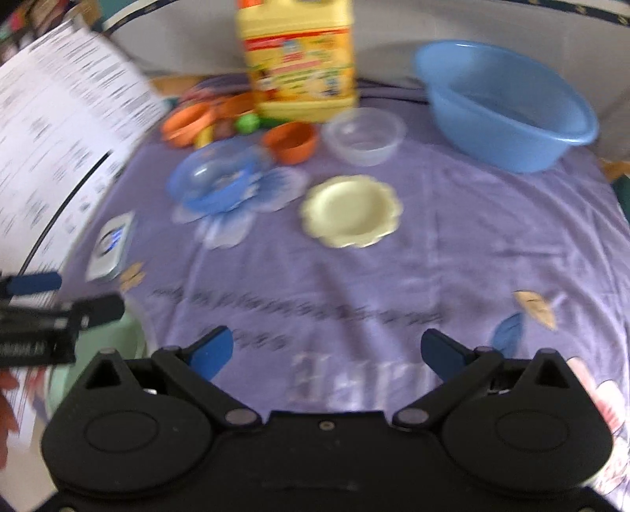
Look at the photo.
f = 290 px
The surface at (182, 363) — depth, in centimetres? 7.5 centimetres
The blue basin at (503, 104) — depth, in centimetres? 38.8 centimetres
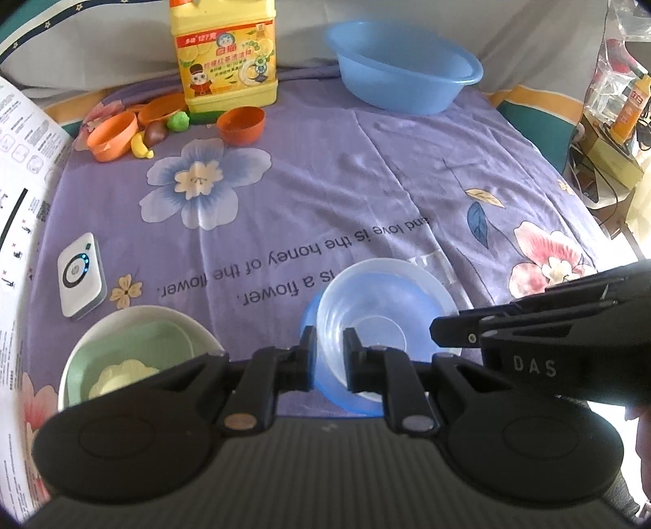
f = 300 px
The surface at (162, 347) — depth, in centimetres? 21.4 centimetres
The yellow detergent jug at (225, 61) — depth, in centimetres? 34.2 centimetres
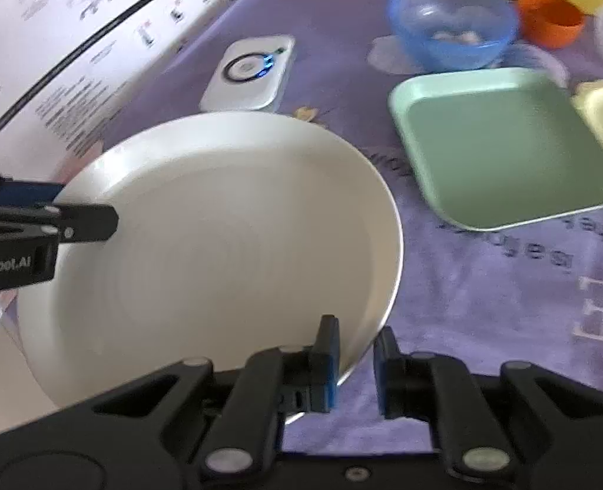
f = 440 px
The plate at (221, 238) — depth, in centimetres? 19.3 centimetres
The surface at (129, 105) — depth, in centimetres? 36.5 centimetres
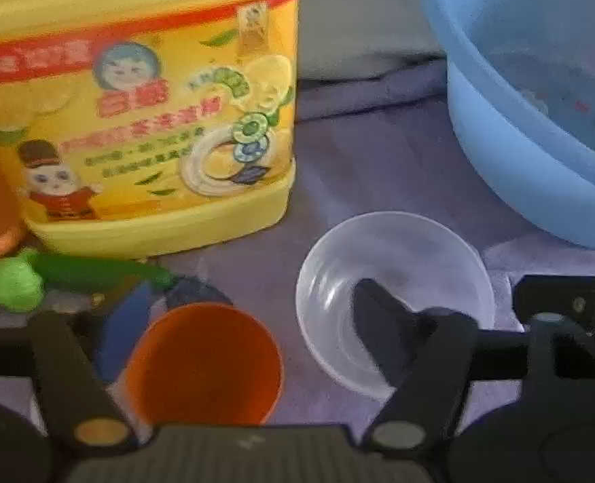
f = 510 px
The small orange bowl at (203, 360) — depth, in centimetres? 22.4 centimetres
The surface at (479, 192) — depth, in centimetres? 30.7 centimetres
